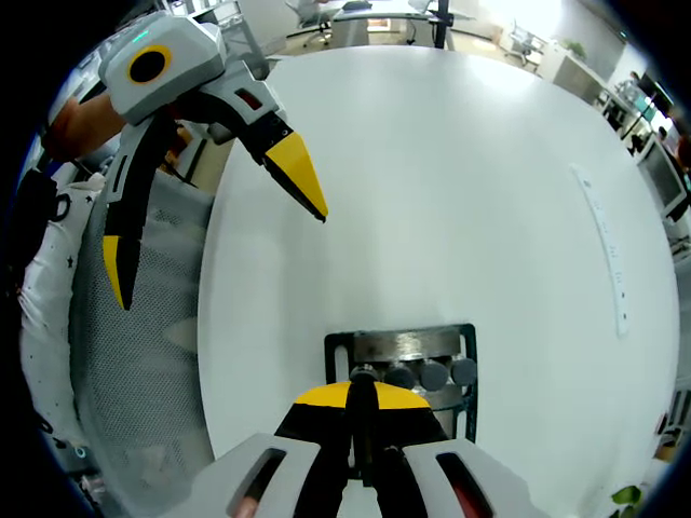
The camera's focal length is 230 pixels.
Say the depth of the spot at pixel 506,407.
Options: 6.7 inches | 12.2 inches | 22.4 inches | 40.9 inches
6.7 inches

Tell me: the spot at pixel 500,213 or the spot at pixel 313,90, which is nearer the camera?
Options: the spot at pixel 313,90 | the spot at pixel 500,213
the spot at pixel 500,213

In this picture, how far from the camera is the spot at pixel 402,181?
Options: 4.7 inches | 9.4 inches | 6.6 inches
9.4 inches

